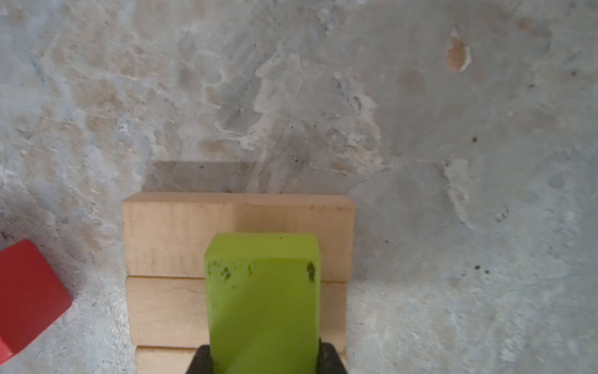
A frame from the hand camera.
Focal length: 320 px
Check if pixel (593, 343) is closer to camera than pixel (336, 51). No.
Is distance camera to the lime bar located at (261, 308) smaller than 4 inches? Yes.
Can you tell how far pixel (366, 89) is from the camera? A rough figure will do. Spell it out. Four inches.
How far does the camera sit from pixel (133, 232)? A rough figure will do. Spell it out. Four inches.
